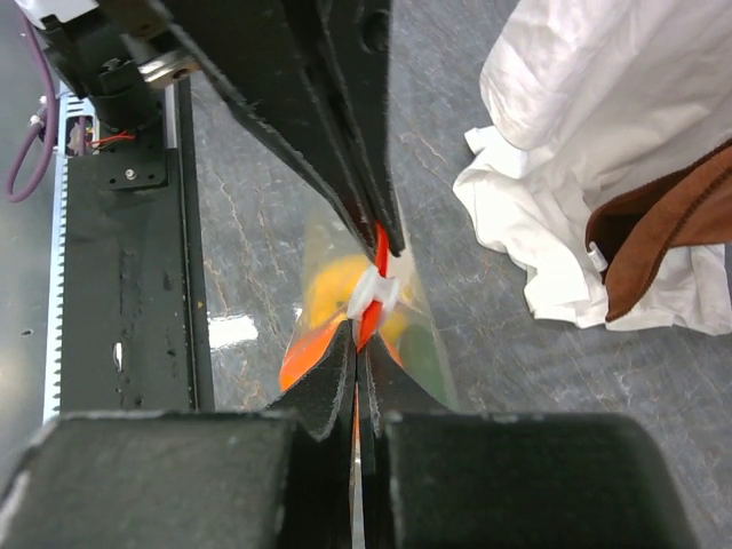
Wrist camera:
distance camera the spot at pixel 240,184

49.6 centimetres

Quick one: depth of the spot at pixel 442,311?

46.2 centimetres

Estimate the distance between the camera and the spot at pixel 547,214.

49.0 centimetres

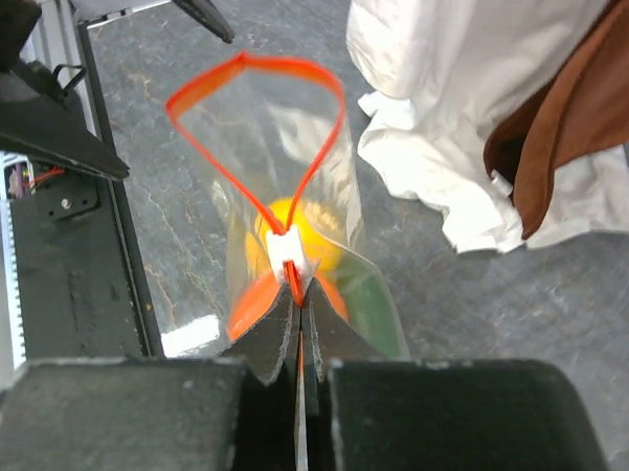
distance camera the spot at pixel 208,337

42.1 centimetres

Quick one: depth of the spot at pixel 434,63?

36.6 centimetres

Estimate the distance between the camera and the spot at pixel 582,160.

48.4 centimetres

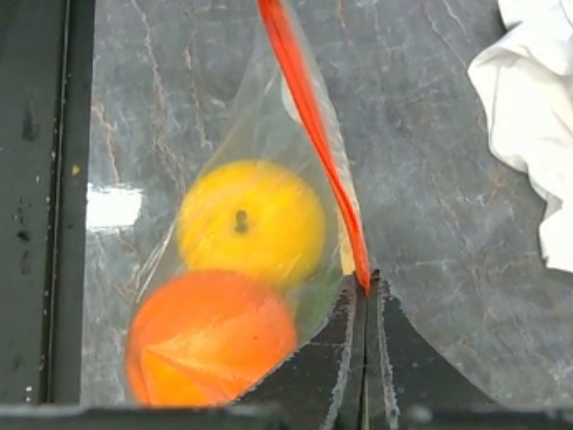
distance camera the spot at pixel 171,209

44.8 centimetres

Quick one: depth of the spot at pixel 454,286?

46.2 centimetres

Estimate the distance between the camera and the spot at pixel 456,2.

52.8 centimetres

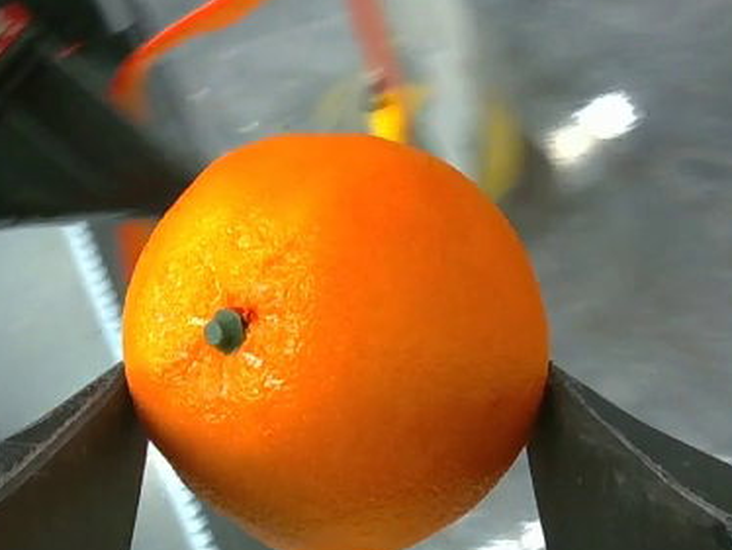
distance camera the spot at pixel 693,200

39.2 centimetres

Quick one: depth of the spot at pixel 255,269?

11.7 centimetres

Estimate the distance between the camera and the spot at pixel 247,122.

53.1 centimetres

